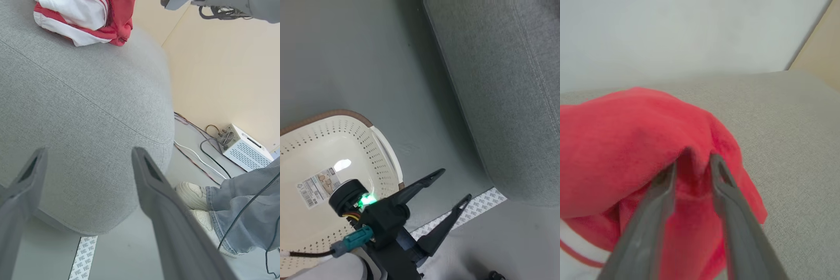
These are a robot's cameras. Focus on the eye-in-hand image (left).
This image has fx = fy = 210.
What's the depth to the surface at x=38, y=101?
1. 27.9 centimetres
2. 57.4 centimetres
1
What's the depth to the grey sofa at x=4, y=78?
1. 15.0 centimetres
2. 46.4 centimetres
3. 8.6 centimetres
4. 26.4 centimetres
4
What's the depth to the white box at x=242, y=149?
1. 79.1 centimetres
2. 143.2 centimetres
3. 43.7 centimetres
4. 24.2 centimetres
2
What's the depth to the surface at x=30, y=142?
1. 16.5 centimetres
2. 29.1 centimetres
2
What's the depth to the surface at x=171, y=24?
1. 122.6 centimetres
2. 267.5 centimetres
1
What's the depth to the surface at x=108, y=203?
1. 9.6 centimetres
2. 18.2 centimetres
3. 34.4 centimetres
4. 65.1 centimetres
3
